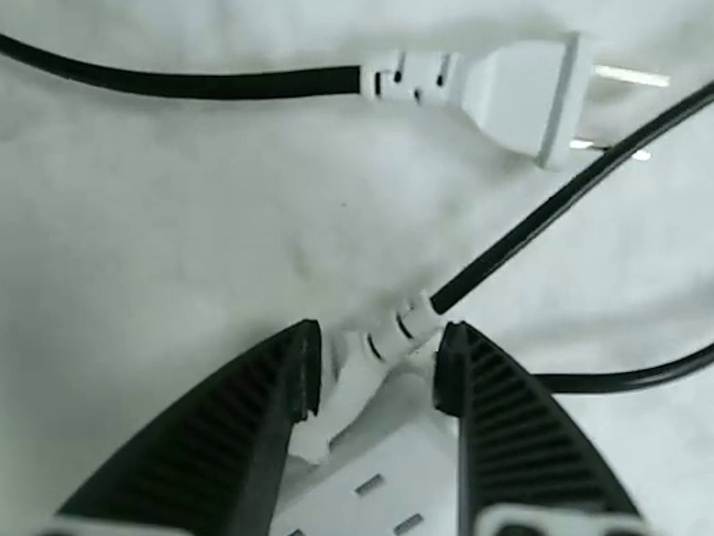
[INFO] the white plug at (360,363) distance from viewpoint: 13 centimeters
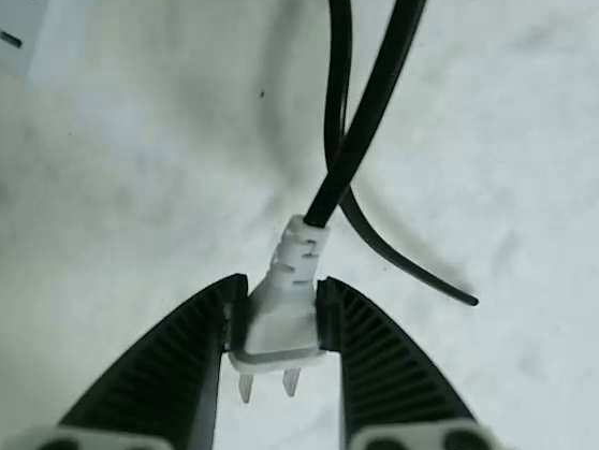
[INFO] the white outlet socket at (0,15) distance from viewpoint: 13 centimeters
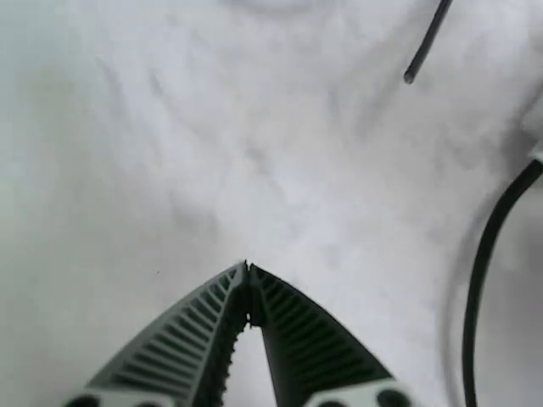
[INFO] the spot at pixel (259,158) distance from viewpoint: 16 centimeters
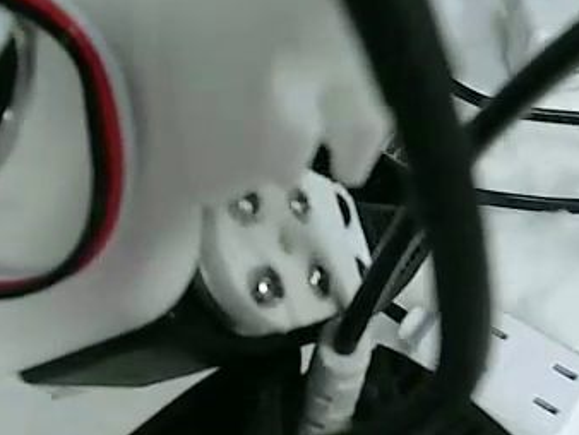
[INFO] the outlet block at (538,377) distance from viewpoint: 20 centimeters
